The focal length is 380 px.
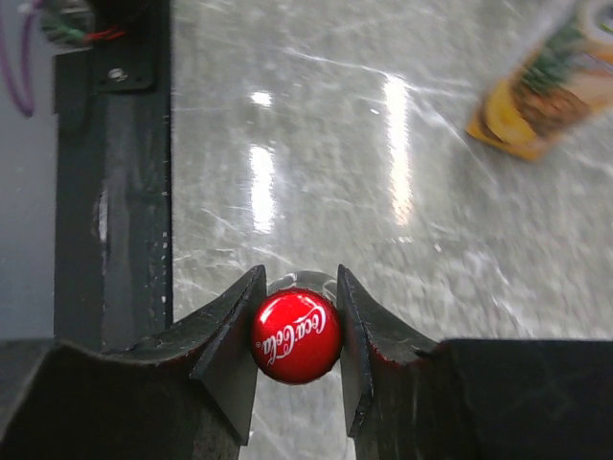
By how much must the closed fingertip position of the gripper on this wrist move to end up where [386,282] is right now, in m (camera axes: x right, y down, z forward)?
(0.072, 0.031, 0.198)

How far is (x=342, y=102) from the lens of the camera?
367 millimetres

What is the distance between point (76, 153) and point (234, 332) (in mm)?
394

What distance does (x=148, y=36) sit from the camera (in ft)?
1.27

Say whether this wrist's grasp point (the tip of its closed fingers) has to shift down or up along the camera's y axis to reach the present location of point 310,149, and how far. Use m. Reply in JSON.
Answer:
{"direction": "up", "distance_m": 0.095}

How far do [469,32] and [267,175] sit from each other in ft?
0.79

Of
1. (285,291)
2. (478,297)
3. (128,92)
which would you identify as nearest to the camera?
(285,291)

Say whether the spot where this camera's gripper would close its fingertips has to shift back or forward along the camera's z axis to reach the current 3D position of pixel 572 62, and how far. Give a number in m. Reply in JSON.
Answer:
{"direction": "forward", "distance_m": 0.055}

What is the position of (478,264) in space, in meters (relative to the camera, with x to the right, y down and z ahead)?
(0.149, 0.033, 0.340)

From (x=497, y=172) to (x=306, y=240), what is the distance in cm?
18.8

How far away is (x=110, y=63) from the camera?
38.9cm

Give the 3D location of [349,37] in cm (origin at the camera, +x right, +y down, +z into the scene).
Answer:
(3.5, -18.9, 37.3)

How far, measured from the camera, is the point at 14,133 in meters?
0.40

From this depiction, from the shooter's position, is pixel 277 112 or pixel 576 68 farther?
pixel 277 112

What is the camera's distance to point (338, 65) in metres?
0.37

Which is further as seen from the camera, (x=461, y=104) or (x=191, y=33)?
(x=191, y=33)

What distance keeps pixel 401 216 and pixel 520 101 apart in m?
0.14

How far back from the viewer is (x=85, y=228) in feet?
1.24

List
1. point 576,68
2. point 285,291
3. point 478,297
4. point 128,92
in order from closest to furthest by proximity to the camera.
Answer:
point 285,291 < point 576,68 < point 478,297 < point 128,92

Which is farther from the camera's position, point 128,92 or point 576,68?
point 128,92

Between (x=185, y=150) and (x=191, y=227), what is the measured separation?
0.08 meters

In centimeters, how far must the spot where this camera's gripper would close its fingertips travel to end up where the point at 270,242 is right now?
21.6

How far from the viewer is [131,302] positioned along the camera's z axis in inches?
14.48

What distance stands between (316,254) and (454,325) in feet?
0.46

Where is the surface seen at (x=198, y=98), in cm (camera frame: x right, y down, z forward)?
(-11.8, -13.3, 38.4)

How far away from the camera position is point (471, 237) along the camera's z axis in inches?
13.50

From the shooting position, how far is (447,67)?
0.36 m
